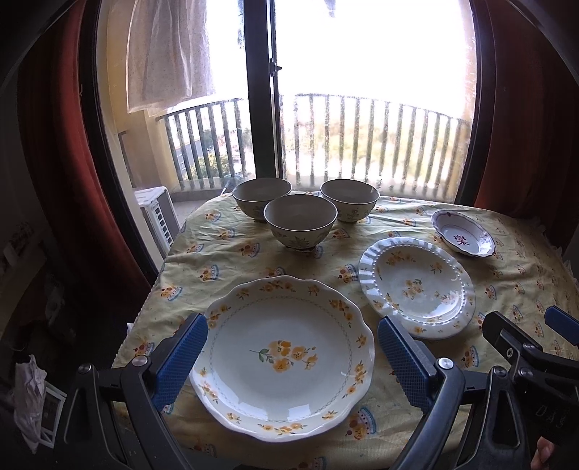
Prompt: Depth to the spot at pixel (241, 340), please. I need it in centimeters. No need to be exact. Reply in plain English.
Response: Roughly 27 cm.

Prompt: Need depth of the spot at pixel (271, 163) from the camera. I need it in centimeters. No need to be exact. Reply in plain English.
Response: Maybe 67 cm.

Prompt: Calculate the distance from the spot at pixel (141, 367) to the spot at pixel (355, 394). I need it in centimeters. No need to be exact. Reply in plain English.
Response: I'd say 20 cm.

